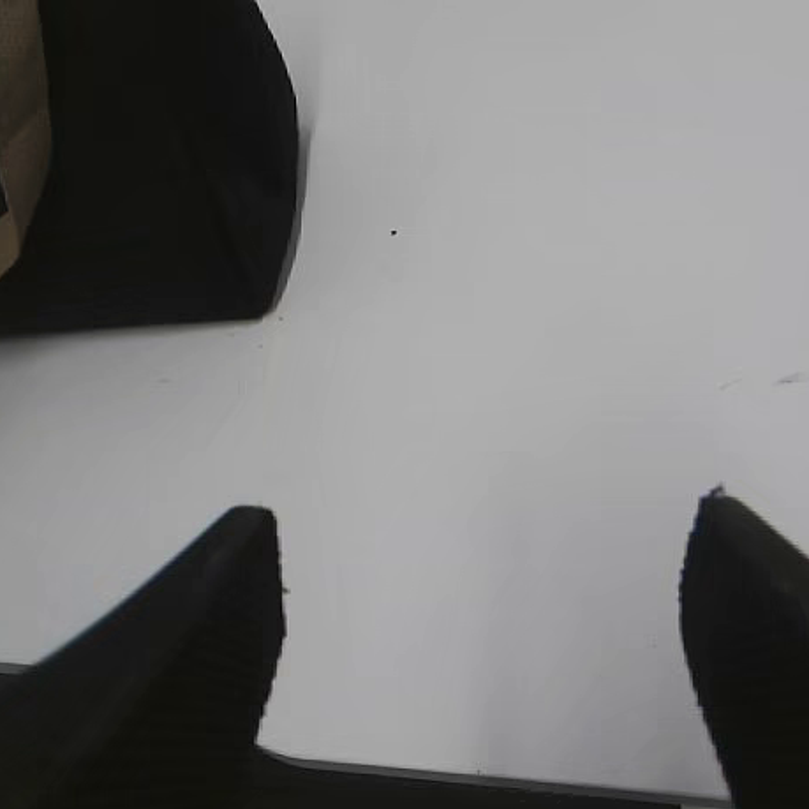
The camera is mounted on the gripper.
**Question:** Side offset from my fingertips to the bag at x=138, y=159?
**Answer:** Something like 14.5 centimeters to the left.

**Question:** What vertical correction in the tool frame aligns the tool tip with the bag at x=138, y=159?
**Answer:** I'd say 0.8 centimeters up.

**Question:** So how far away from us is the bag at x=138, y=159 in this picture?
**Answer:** It's about 37.9 centimeters away.

